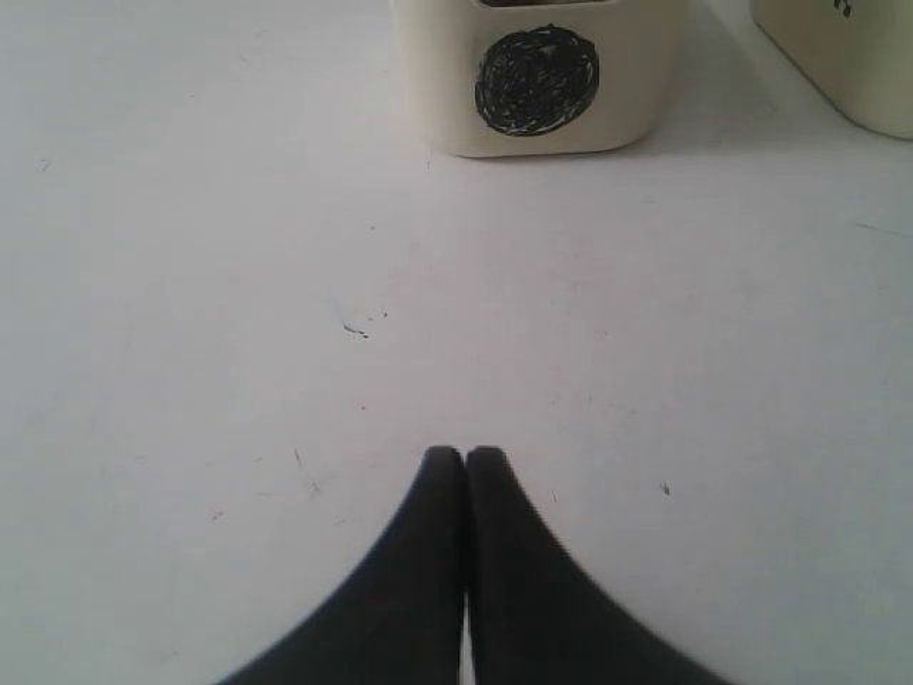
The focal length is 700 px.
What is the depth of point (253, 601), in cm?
23.2
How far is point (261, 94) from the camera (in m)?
0.503
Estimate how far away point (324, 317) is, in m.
0.331
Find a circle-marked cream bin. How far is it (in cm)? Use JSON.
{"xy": [544, 77], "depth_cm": 38.2}
